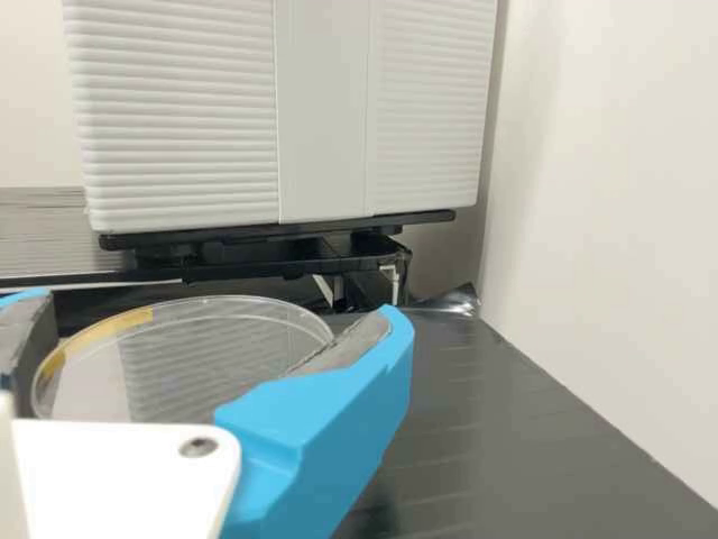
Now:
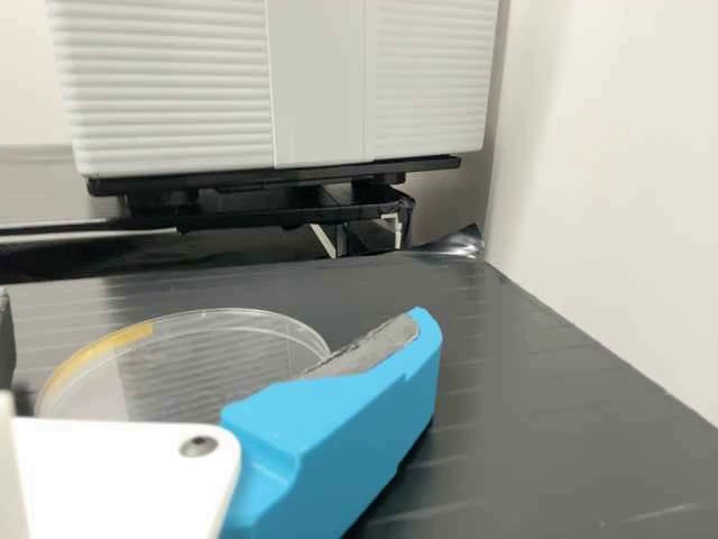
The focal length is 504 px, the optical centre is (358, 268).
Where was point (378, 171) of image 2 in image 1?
[377, 224]
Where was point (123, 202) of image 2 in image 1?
[131, 254]
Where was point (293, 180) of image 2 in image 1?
[296, 233]
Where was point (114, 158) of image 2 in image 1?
[127, 215]
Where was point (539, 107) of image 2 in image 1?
[529, 167]
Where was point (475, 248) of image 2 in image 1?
[471, 306]
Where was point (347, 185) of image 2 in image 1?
[346, 237]
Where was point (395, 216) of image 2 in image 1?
[393, 267]
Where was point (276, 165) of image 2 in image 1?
[281, 220]
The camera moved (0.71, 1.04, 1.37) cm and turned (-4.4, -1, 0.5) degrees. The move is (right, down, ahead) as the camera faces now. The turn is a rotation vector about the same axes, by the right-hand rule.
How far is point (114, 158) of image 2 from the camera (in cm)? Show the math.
Match in image 1: (127, 215)
Lens distortion: small
With the camera's turn undone = (127, 215) rotated by (4.4, 1, -0.5) degrees = (134, 178)
Disparity in x = 134 - 114 = 20 px
Pixels from centre = 134 - 358 = -224 px
Depth = (focal length × move right - pixels from centre × move ahead) / disparity = (504 × 0.71 - (-224) × 1.37) / 20 = (357.84 - (-306.88)) / 20 = 664.72 / 20 = 33.2 cm
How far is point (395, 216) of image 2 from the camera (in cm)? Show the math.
Match in image 1: (393, 267)
Lens distortion: small
With the camera's turn undone = (393, 267) rotated by (4.4, 1, -0.5) degrees = (402, 228)
Disparity in y = 228 - 216 = 12 px
Pixels from centre = 228 - 268 = -40 px
Depth = (focal length × move down - pixels from centre × move ahead) / disparity = (504 × 1.04 - (-40) × 1.37) / 12 = (524.16 - (-54.8)) / 12 = 578.96 / 12 = 48.2 cm
